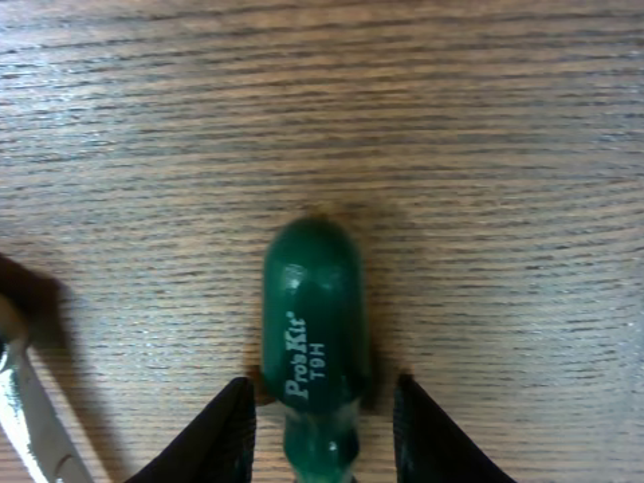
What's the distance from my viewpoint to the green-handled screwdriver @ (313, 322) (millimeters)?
Around 67 mm
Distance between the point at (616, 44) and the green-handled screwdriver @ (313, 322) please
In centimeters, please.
Around 6.3 cm
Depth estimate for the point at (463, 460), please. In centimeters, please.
Around 6.0 cm
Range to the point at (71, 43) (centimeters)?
Around 7.1 cm
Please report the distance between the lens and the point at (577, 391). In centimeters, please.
Around 9.3 cm
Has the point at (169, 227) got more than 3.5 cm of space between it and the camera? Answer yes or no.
Yes
